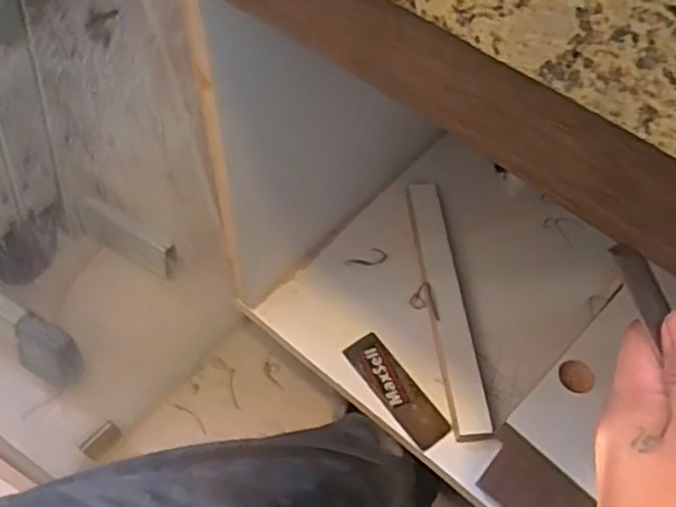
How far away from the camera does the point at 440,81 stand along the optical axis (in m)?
0.294

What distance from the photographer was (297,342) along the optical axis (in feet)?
2.273

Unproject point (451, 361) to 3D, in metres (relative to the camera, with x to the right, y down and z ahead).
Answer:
(0.118, 0.111, 0.669)

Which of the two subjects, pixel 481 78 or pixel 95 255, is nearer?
pixel 481 78

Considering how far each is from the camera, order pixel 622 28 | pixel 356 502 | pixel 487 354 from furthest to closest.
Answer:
pixel 487 354, pixel 356 502, pixel 622 28

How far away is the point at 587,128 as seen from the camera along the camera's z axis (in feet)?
0.868

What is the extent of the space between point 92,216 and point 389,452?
1.880 ft

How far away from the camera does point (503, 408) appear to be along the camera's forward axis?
642 millimetres

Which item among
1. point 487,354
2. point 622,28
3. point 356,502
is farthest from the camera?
point 487,354

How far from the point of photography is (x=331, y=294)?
2.379 feet

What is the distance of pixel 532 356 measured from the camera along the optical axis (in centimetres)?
68.1

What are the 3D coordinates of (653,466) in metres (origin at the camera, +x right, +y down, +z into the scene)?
(0.119, 0.080, 0.244)

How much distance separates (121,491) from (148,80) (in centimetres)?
30.3

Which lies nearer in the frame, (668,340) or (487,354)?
(668,340)

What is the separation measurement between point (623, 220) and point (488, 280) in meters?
0.430

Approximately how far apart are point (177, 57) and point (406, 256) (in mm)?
371

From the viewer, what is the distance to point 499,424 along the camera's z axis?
63.3 centimetres

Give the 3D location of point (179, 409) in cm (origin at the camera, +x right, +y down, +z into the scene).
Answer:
(-19.5, 19.1, 79.3)

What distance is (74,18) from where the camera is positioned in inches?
15.62

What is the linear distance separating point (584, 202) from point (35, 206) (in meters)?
0.739

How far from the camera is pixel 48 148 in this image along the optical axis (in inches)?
32.08

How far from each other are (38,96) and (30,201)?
0.139 metres

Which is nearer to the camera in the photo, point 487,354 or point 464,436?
point 464,436
